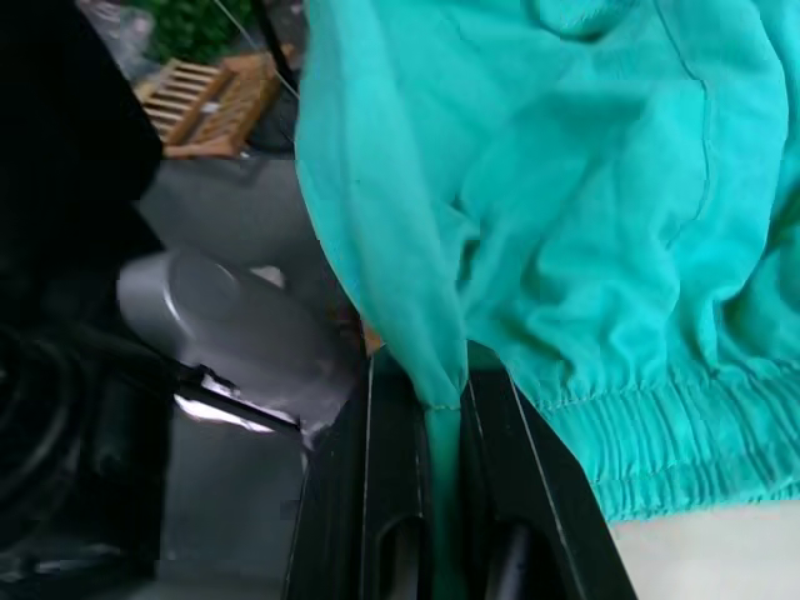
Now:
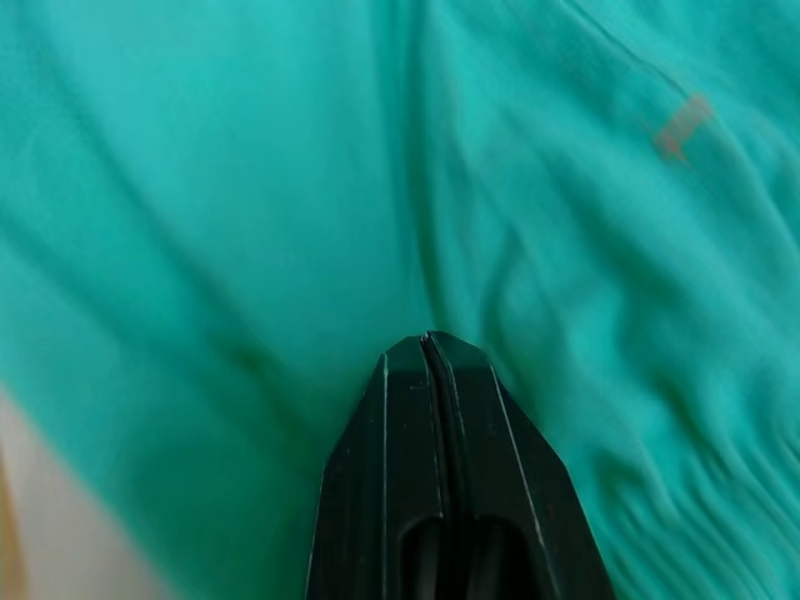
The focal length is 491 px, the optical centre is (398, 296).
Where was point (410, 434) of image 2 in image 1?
on the gripper
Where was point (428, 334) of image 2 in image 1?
moved
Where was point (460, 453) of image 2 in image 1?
on the gripper
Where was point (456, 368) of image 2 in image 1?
on the gripper
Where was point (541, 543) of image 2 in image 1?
on the gripper
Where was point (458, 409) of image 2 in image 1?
on the gripper
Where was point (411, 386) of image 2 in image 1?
on the gripper
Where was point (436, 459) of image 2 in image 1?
on the gripper
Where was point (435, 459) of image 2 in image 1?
on the gripper
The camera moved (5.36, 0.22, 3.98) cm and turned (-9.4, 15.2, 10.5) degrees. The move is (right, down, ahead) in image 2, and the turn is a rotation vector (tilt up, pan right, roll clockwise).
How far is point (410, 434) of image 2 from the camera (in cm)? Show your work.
Same point in image 1: it moves with the camera, so can't triangulate
Depth: about 6.4 cm
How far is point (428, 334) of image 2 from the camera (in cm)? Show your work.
Same point in image 1: it moved, so can't triangulate
Depth: about 7.8 cm
